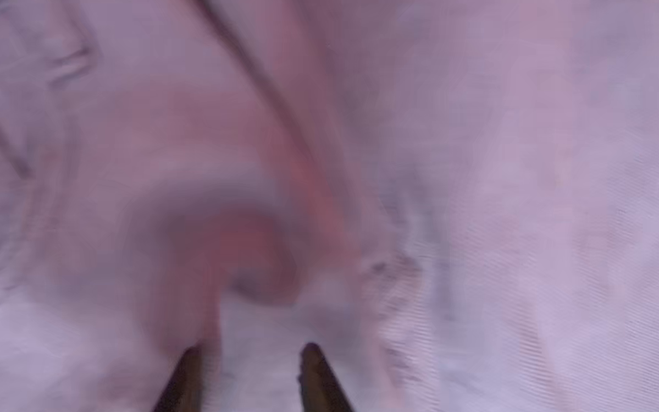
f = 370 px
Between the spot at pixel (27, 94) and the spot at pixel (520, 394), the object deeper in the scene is the spot at pixel (520, 394).
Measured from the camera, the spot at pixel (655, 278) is 8.0 in away.
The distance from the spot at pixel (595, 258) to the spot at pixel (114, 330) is 7.6 in.
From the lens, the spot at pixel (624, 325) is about 7.9 in away.
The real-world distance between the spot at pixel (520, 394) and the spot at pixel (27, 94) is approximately 8.3 in.
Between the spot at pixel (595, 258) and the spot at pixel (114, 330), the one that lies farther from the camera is the spot at pixel (595, 258).
